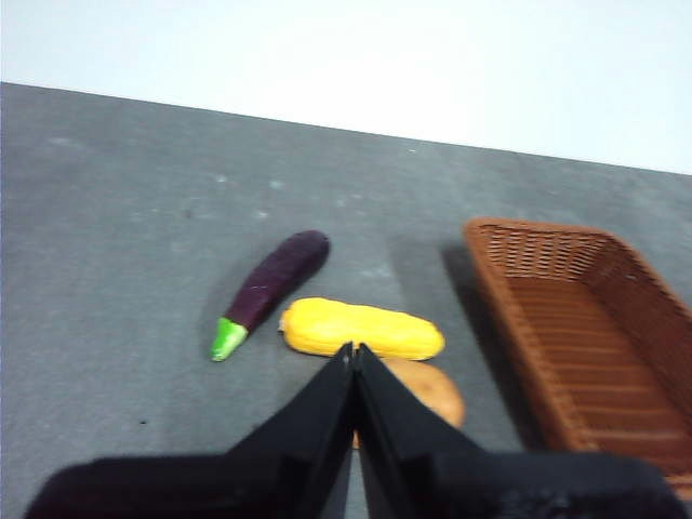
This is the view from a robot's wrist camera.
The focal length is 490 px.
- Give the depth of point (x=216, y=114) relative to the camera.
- 71.6 centimetres
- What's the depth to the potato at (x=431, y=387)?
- 32.8 centimetres
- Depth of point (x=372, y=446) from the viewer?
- 9.6 centimetres
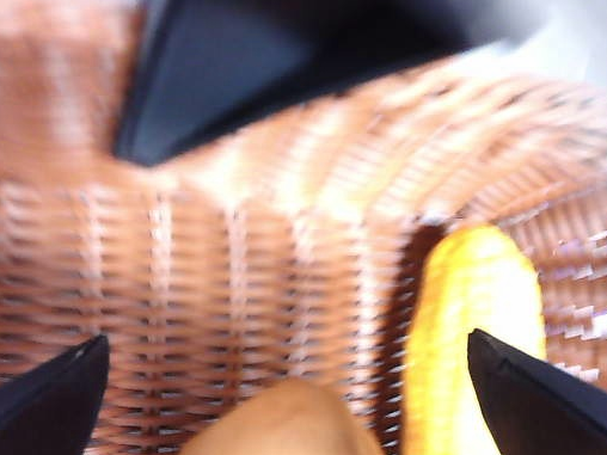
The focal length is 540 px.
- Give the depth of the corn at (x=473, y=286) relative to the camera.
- 20.3 centimetres
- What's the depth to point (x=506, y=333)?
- 20.0 centimetres
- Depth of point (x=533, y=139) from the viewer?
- 20.7 centimetres
